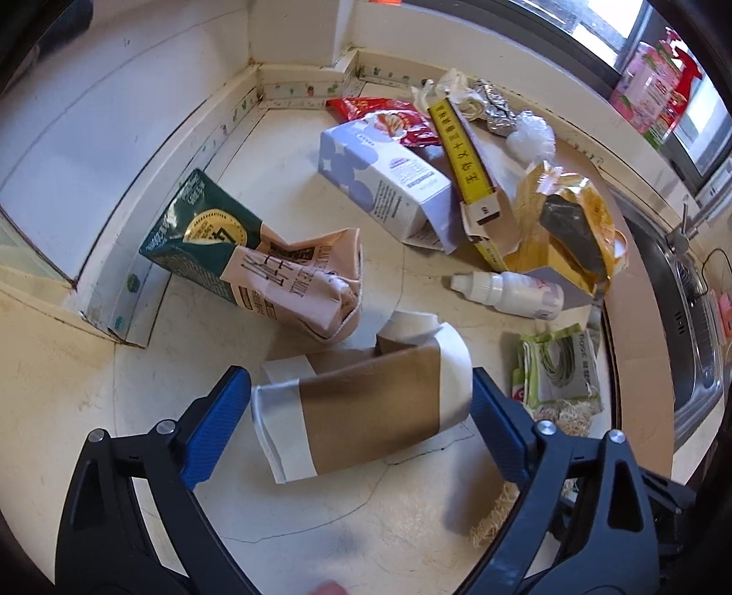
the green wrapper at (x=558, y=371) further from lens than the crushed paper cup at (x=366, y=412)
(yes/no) Yes
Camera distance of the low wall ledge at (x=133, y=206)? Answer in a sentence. The distance from the camera to the low wall ledge at (x=133, y=206) comes out to 110 millimetres.
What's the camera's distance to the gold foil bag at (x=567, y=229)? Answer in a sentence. The distance between the lens and the gold foil bag at (x=567, y=229) is 121 millimetres.
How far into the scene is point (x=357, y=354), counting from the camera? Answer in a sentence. The distance from the camera to point (x=357, y=354) is 128 millimetres.
